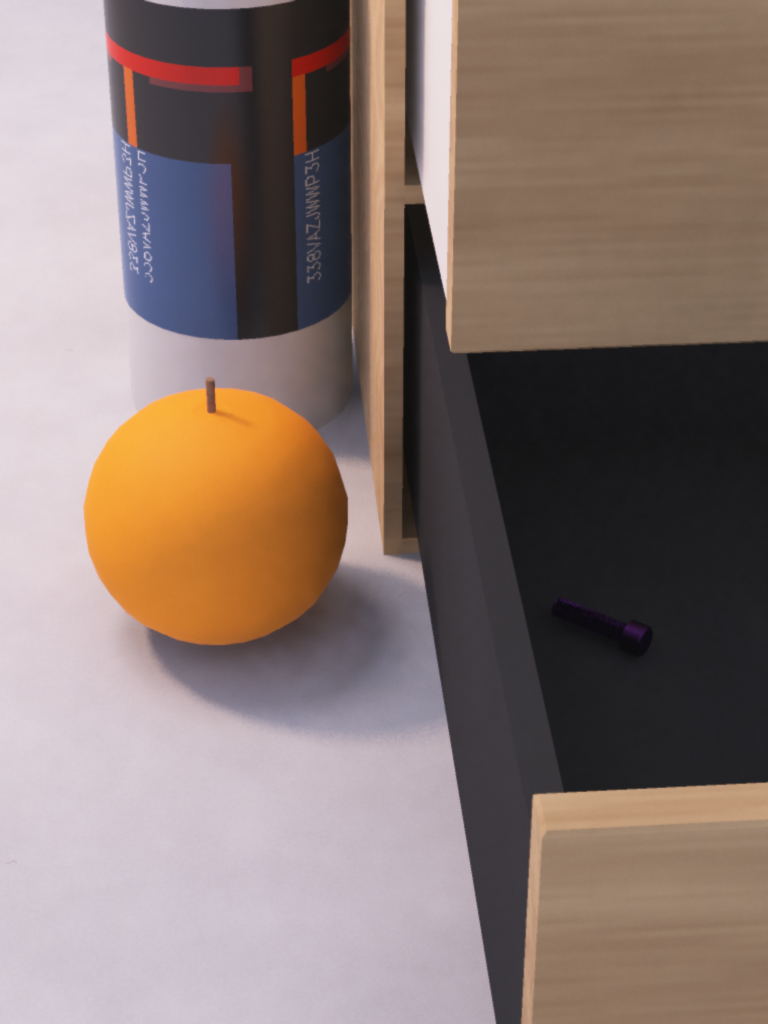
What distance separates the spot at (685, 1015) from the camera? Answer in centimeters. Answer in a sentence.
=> The depth is 42.4 cm.
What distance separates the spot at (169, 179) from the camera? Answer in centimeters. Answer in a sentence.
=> The depth is 67.8 cm.
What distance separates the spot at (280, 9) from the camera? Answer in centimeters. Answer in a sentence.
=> The depth is 64.8 cm.
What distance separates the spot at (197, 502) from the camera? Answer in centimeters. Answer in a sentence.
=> The depth is 59.2 cm.
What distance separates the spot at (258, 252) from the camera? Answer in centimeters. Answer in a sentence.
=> The depth is 68.8 cm.
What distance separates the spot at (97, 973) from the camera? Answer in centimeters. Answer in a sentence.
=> The depth is 52.5 cm.
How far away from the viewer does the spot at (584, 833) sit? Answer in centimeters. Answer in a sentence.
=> That's 39.7 cm.
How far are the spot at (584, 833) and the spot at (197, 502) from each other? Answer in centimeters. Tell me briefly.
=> Estimated: 22.2 cm.
